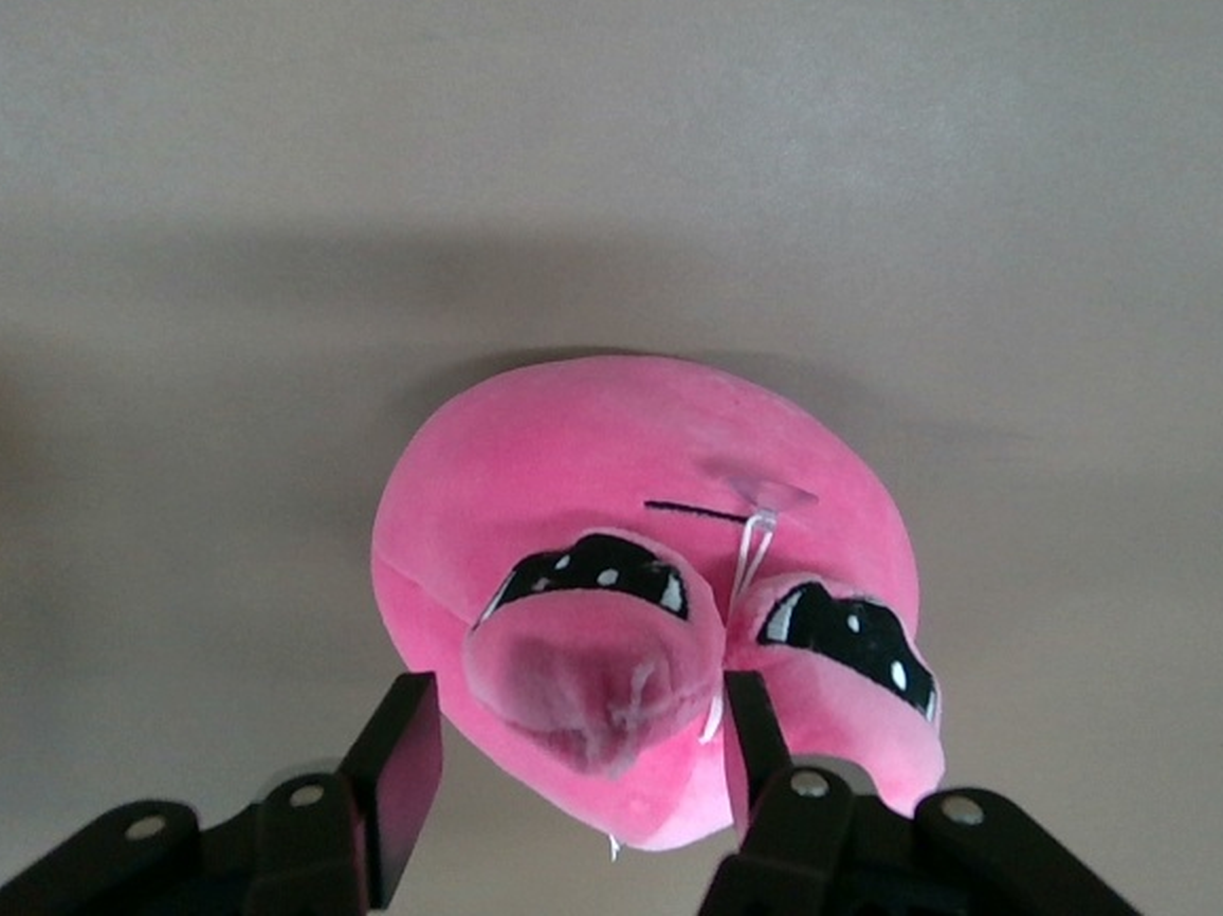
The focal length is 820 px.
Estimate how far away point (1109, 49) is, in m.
0.30
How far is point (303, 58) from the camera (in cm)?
30.3
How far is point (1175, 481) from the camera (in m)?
0.34
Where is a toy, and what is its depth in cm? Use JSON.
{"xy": [608, 529], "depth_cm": 20.2}
